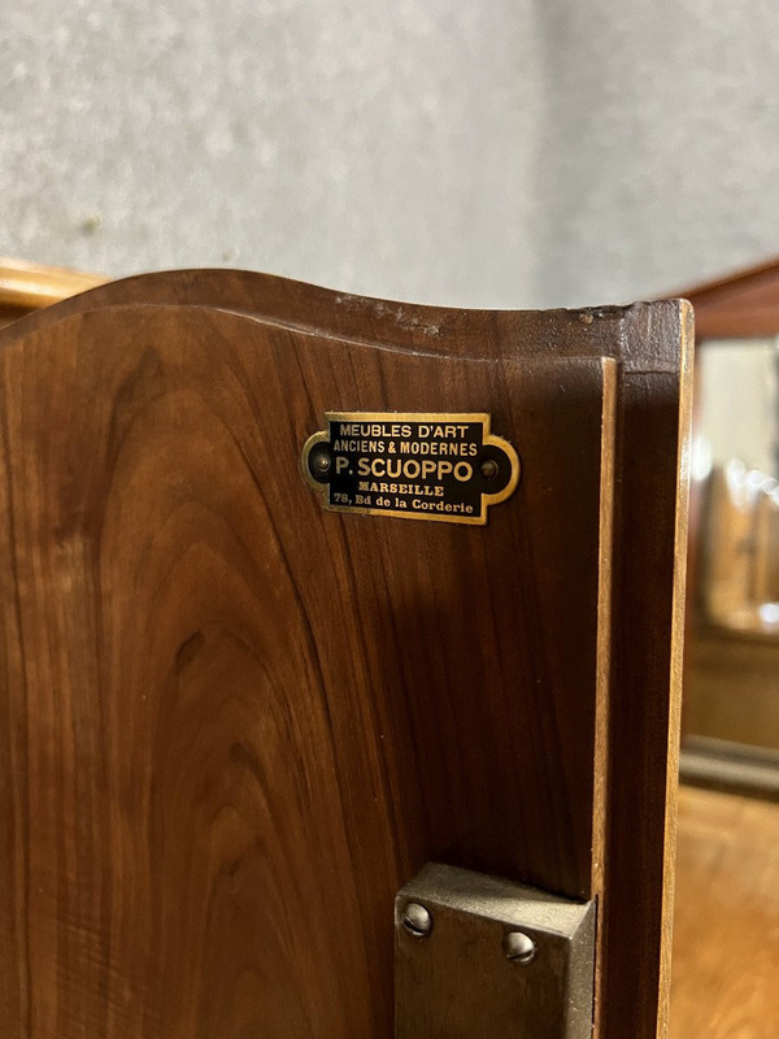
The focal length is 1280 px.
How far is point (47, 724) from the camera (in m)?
0.333
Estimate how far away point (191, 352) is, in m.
0.290
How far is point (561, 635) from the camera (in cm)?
25.0
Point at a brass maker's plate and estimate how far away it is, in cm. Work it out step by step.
Location: (412, 464)
Edges: (303, 459), (518, 472)
Size in pixels = √((518 − 303)² + (472 − 459)²) = 215 px
Actual size ≈ 4.4 cm
Distance = focal length × actual size ÷ size in pixels = 1280 × 4.4 ÷ 215 = 26.2 cm
